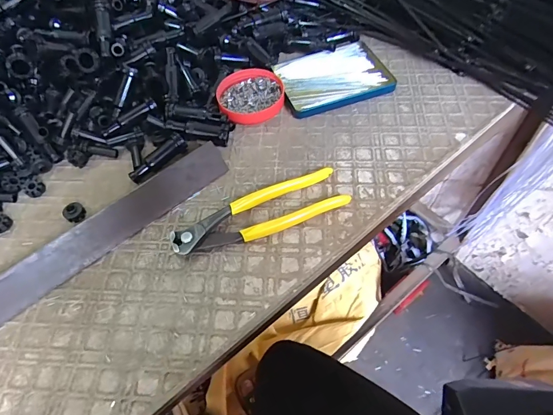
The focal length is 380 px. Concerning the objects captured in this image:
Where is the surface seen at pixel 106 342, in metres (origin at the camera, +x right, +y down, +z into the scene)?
(-0.136, 0.108, 0.308)

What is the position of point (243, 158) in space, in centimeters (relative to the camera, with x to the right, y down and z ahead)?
(-3.6, -5.3, 41.4)

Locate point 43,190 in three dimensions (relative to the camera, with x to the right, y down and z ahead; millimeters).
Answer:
(-243, -18, 400)

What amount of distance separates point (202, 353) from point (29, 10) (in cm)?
45.2

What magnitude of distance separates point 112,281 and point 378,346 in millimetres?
884

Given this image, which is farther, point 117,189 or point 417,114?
point 417,114

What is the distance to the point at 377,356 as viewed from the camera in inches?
40.80

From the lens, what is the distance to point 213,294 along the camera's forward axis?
32.5cm

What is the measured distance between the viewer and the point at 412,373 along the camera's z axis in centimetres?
100.1

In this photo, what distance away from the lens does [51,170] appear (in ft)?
1.382

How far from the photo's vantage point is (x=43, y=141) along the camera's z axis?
41.6 centimetres

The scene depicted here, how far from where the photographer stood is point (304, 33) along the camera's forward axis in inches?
20.43

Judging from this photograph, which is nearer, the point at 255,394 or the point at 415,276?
the point at 255,394

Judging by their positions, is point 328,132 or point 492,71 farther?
point 492,71

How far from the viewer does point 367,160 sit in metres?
0.402

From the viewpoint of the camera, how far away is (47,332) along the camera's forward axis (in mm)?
316

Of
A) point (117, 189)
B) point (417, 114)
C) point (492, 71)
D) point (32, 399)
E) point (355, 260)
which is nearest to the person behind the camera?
point (32, 399)

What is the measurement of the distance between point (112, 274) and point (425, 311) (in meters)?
0.945

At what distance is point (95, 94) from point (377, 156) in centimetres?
31.8

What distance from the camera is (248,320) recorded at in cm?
30.9

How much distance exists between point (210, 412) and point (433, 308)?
2.123ft

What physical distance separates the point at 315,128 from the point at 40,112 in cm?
30.3

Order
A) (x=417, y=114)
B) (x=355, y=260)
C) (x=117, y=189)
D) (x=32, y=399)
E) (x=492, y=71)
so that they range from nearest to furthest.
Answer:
(x=32, y=399), (x=117, y=189), (x=417, y=114), (x=492, y=71), (x=355, y=260)
